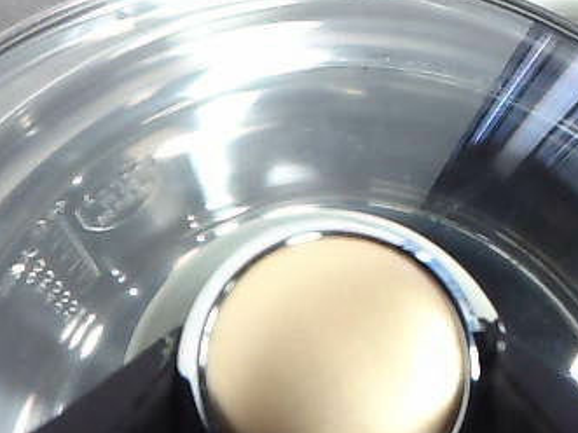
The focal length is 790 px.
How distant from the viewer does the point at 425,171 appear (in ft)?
0.663

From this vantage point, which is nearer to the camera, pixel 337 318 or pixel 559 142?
pixel 337 318

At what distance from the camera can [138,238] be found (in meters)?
0.202

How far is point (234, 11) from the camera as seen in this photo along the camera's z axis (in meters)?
0.191

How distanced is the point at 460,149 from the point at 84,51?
94 mm

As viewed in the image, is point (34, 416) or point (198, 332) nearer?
point (198, 332)

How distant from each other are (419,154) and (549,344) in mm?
58

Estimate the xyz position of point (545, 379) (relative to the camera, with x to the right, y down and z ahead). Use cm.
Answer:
(3.5, 2.2, 10.6)

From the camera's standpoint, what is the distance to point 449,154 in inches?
7.86

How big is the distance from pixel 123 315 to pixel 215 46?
7.2 centimetres

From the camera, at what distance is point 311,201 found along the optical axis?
20.7 centimetres

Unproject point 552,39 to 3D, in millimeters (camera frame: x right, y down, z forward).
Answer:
(64, -43, 189)

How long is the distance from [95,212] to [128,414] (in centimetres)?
10.4

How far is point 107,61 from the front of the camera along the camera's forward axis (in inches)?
7.46

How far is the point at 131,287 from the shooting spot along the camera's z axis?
0.672 ft

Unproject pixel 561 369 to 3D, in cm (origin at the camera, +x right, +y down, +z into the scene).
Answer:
(6.8, 3.8, 19.7)

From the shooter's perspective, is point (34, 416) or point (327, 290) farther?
point (34, 416)

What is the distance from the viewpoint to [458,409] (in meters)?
0.107

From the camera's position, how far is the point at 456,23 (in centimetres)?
19.2

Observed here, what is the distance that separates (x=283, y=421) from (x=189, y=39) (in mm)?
114

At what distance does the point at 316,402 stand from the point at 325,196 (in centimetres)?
10.6
